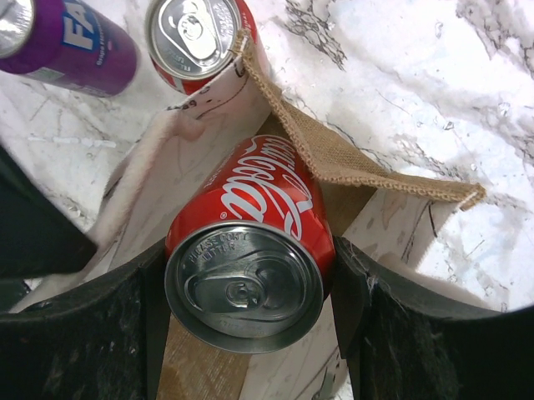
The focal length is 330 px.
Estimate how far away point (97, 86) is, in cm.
25.9
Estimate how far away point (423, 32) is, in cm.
27.0
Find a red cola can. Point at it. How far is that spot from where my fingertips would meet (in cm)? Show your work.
Where the fingertips would meet: at (253, 241), depth ≈ 14.9 cm
Red cola can: at (192, 33), depth ≈ 17.6 cm
Ahead = object depth - fingertip depth = 17.6 - 14.9 = 2.7 cm
Right of the fingertips ≈ -3.4 cm
Down from the fingertips ≈ -10.9 cm
Total distance = √(ahead² + right² + down²) = √(2.7² + (-3.4)² + (-10.9)²) = 11.7 cm
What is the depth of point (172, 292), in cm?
11.1
